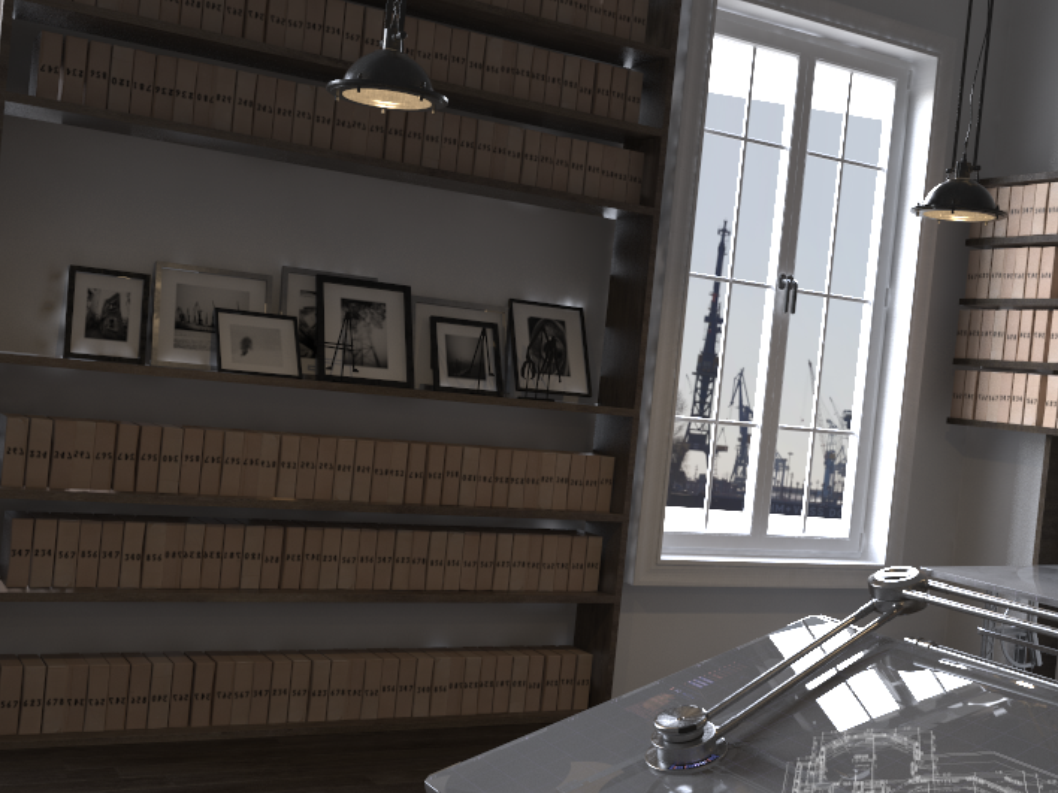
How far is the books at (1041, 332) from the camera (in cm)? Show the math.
Edges: (1043, 309), (1036, 362)
Real size ≈ 23.1 cm
Size in the image = √((1043 − 1036)² + (362 − 309)²) = 53 px
Focal length ≈ 1320 px
Depth = focal length × real size ÷ size in the image = 1320 × 23.1 ÷ 53 = 575.3 cm
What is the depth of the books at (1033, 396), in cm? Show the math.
Edges: (1037, 373), (1032, 426)
Real size ≈ 22.8 cm
Size in the image = √((1037 − 1032)² + (426 − 373)²) = 53 px
Depth = focal length × real size ÷ size in the image = 1320 × 22.8 ÷ 53 = 567.8 cm
